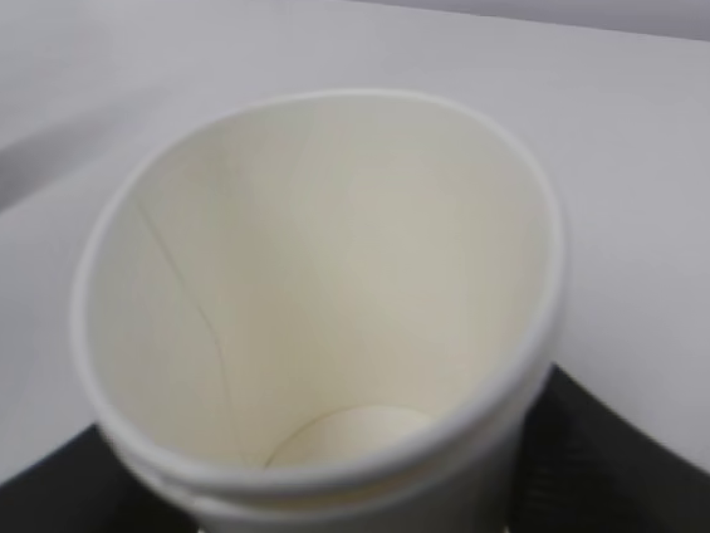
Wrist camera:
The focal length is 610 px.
1. Work out how far the cup at (329, 277) is from the surface at (662, 267). [metres]
0.116
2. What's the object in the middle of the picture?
a white paper cup
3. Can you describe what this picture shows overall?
A white cup is seen close up, tilted so that its open rim and plain off-white inside are visible. Behind it is a pale, plain surface, and dark, blurry shapes show at the lower left and lower right.
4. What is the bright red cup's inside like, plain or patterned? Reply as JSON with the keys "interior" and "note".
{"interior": "plain", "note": "The cup is white or off-white, not bright red."}
5. Quick check: how far is the surface at (103, 68) from the surface at (647, 250), in metres?
0.347
